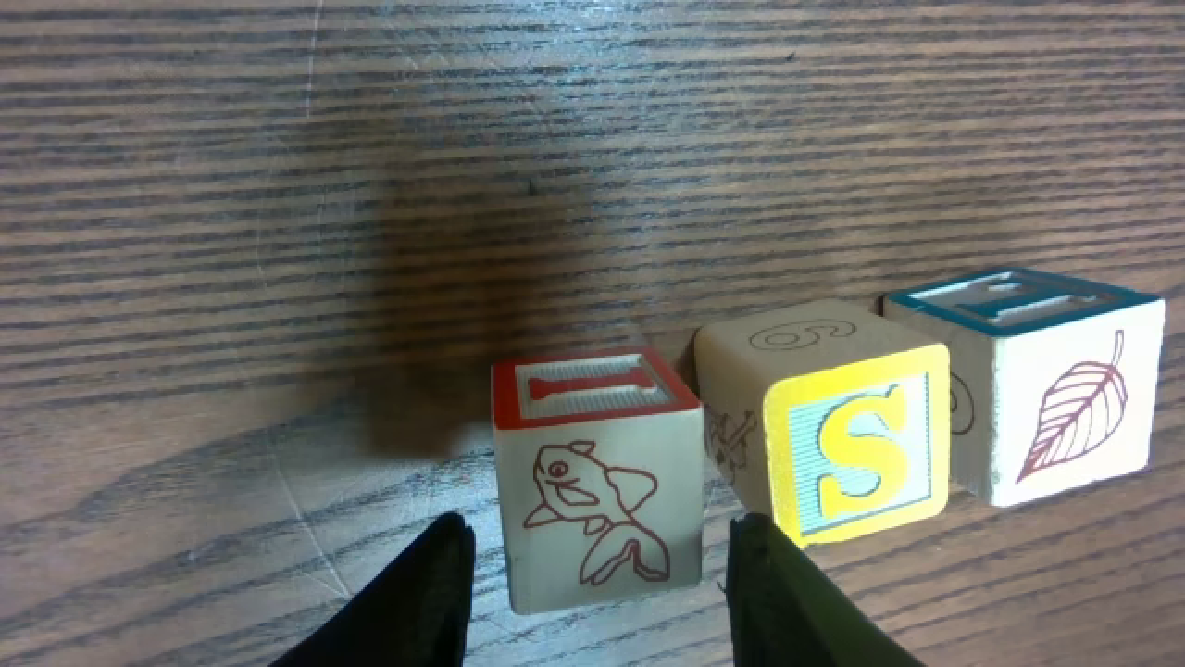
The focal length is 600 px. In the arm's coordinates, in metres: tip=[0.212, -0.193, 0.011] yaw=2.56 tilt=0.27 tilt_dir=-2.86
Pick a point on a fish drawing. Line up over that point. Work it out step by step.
Fish drawing: pixel (595, 493)
Where the gripper would land: (589, 547)
Offset right in the image ≈ -0.001 m
Offset up in the image ≈ 0.014 m
Image right, in the arm's axes = (cos(yaw), sin(yaw)) = (cos(2.56), sin(2.56)) = (-0.836, 0.549)
Image up, in the arm's axes = (-sin(yaw), cos(yaw)) = (-0.549, -0.836)
Move = offset right × image right + offset up × image up = -0.001 × (-0.836, 0.549) + 0.014 × (-0.549, -0.836) = (-0.007, -0.012) m
New position = tip + move = (0.212, -0.193) + (-0.007, -0.012) = (0.205, -0.205) m
Length of the move = √((-0.007)² + (-0.012)²) = 0.014 m
Lined up before the move (within 0.02 m)? 0.014 < 0.02, so yes
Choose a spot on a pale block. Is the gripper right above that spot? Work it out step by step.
Pale block: pixel (1050, 336)
Where the gripper would land: (589, 547)
Offset right in the image ≈ 0.068 m
Offset up in the image ≈ 0.034 m
Image right, in the arm's axes = (cos(yaw), sin(yaw)) = (cos(2.56), sin(2.56)) = (-0.836, 0.549)
Image up, in the arm's axes = (-sin(yaw), cos(yaw)) = (-0.549, -0.836)
Move = offset right × image right + offset up × image up = 0.068 × (-0.836, 0.549) + 0.034 × (-0.549, -0.836) = (-0.076, 0.009) m
New position = tip + move = (0.212, -0.193) + (-0.076, 0.009) = (0.136, -0.184) m
Length of the move = √((-0.076)² + 0.009²) = 0.077 m
Lined up (within 0.02 m)? 0.077 ≥ 0.02, so no
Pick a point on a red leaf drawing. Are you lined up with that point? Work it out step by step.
Red leaf drawing: pixel (1084, 404)
Where the gripper would land: (589, 547)
Offset right in the image ≈ 0.078 m
Offset up in the image ≈ 0.022 m
Image right, in the arm's axes = (cos(yaw), sin(yaw)) = (cos(2.56), sin(2.56)) = (-0.836, 0.549)
Image up, in the arm's axes = (-sin(yaw), cos(yaw)) = (-0.549, -0.836)
Move = offset right × image right + offset up × image up = 0.078 × (-0.836, 0.549) + 0.022 × (-0.549, -0.836) = (-0.077, 0.024) m
New position = tip + move = (0.212, -0.193) + (-0.077, 0.024) = (0.135, -0.169) m
Length of the move = √((-0.077)² + 0.024²) = 0.081 m
Lined up (within 0.02 m)? 0.081 ≥ 0.02, so no
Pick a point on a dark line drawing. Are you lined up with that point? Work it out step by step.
Dark line drawing: pixel (797, 334)
Where the gripper would land: (589, 547)
Offset right in the image ≈ 0.035 m
Offset up in the image ≈ 0.032 m
Image right, in the arm's axes = (cos(yaw), sin(yaw)) = (cos(2.56), sin(2.56)) = (-0.836, 0.549)
Image up, in the arm's axes = (-sin(yaw), cos(yaw)) = (-0.549, -0.836)
Move = offset right × image right + offset up × image up = 0.035 × (-0.836, 0.549) + 0.032 × (-0.549, -0.836) = (-0.047, -0.008) m
New position = tip + move = (0.212, -0.193) + (-0.047, -0.008) = (0.165, -0.201) m
Length of the move = √((-0.047)² + (-0.008)²) = 0.048 m
Lined up (within 0.02 m)? 0.048 ≥ 0.02, so no
